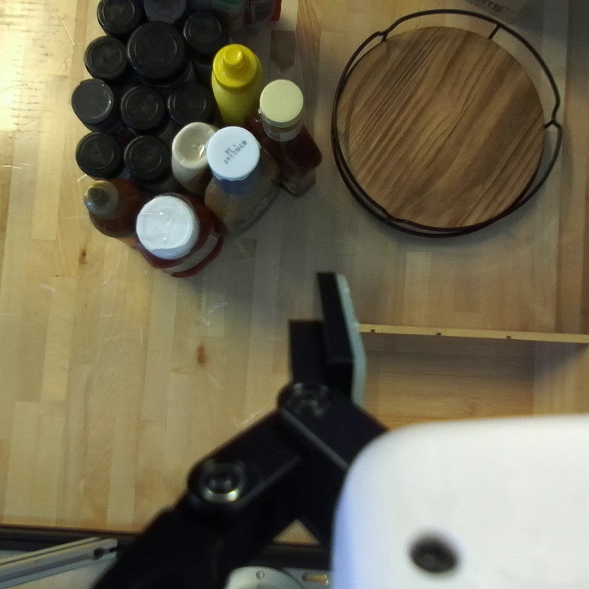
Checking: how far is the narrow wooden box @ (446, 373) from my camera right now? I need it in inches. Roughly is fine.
25 inches, roughly.
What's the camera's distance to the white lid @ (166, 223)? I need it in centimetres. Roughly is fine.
49 centimetres from the camera.
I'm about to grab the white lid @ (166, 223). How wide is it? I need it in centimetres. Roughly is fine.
Best guess: 5 centimetres.
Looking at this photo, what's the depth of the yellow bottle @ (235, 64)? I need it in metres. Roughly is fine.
0.50 metres, roughly.
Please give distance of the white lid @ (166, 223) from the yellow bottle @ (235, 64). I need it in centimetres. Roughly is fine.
About 15 centimetres.
